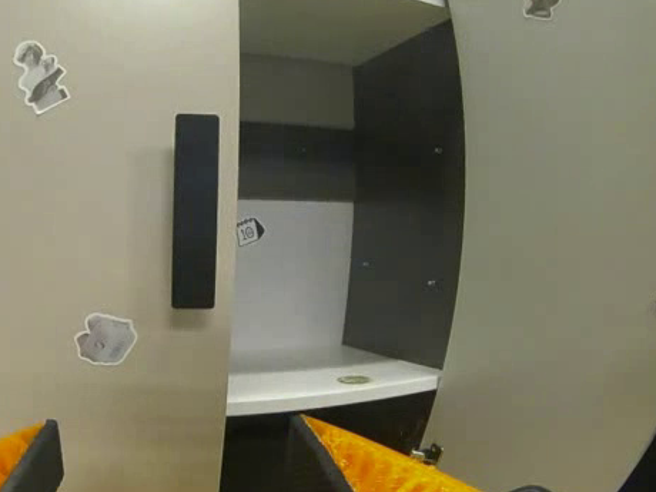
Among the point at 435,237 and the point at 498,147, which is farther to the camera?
the point at 435,237

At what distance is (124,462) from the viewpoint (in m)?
0.306

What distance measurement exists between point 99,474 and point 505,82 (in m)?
0.509

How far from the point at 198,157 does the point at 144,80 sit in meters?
0.081

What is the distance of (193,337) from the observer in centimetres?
31.6

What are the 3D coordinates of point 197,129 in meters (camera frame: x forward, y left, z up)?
(0.267, 0.079, 0.083)

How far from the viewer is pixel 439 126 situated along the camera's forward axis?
476 millimetres

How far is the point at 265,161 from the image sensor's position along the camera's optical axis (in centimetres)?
61.4

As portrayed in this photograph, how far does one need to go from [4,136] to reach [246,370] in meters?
0.406

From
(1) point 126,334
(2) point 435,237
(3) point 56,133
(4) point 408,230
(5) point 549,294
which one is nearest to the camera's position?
(3) point 56,133

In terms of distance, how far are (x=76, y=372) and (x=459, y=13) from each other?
1.626 ft

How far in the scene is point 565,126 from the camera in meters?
0.311

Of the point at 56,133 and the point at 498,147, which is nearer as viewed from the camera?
the point at 56,133

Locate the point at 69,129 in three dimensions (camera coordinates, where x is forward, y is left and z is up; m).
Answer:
(0.259, 0.169, 0.091)

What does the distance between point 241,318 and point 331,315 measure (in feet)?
0.476

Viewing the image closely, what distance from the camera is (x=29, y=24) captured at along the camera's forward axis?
0.765 feet

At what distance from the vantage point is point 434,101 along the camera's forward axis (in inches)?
18.84

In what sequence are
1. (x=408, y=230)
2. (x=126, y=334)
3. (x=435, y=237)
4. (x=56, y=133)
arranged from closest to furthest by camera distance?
(x=56, y=133) < (x=126, y=334) < (x=435, y=237) < (x=408, y=230)

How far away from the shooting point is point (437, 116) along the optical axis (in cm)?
47.7

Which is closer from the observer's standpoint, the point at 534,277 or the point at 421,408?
the point at 534,277

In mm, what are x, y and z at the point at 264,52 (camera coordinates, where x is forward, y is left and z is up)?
(554, 70, 292)

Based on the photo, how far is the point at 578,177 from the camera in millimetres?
309

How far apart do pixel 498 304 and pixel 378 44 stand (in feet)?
1.229
